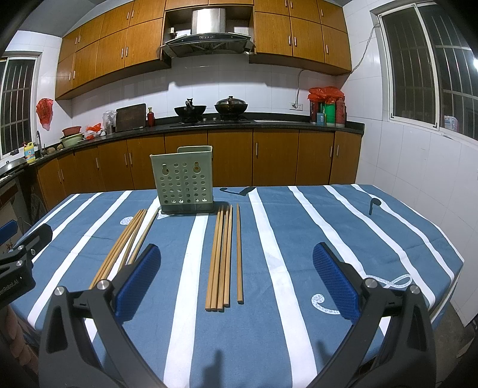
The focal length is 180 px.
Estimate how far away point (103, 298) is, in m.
0.05
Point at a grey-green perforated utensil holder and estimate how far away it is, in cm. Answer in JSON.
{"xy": [183, 175], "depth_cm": 38.1}
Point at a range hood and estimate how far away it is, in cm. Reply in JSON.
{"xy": [208, 38], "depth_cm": 120.7}
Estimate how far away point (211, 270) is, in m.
0.26
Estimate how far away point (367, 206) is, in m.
0.44
